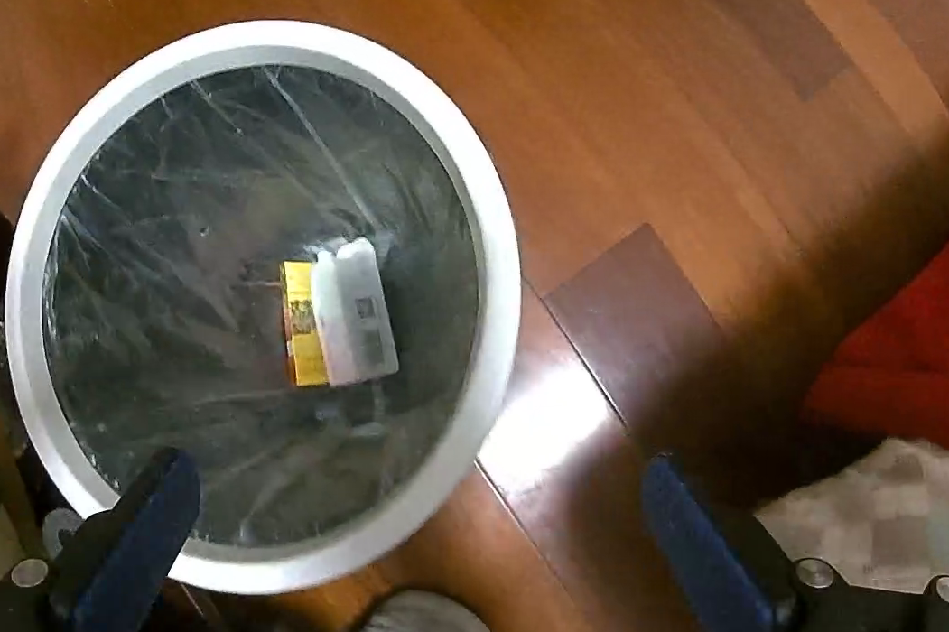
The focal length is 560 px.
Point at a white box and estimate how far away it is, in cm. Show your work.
Pixel: (358, 312)
Edge pixels: (337, 251), (365, 379)
Apparent span = √((365 − 337)² + (379 − 251)²) = 131 px
True span ≈ 10.4 cm
Depth = focal length × true span / apparent span = 560 × 10.4 / 131 = 44.5 cm
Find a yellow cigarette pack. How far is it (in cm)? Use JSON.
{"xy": [301, 337], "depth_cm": 42.9}
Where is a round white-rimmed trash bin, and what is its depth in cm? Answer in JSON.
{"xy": [497, 263], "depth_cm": 19.2}
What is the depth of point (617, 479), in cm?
43.0
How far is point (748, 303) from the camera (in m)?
0.43
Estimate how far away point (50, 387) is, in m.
0.23
